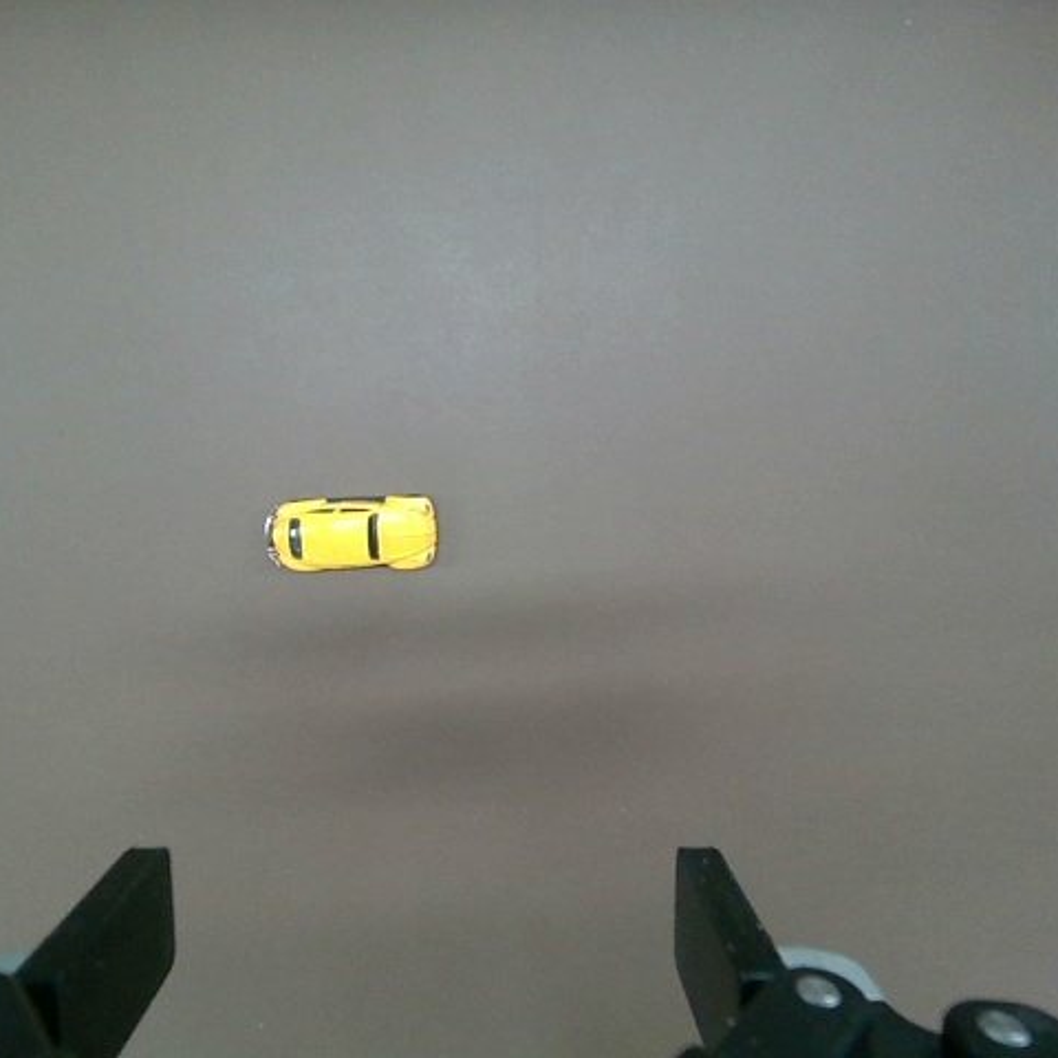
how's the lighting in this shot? a bit dim, with soft shadows
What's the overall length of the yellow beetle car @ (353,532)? about 10.8cm
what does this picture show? a yellow toy car sits on a plain grey-brown surface, with a gripper's two black fingers at the bottom edge.
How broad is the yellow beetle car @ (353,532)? about 4.3cm
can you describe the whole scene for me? it's a view looking down at a mostly bare grey-brown surface with a single yellow toy car lying sideways, left of centre. two black gripper fingers poke in from the bottom corners, open and not holding anything. there are some soft dark shadows across the surface below the car.
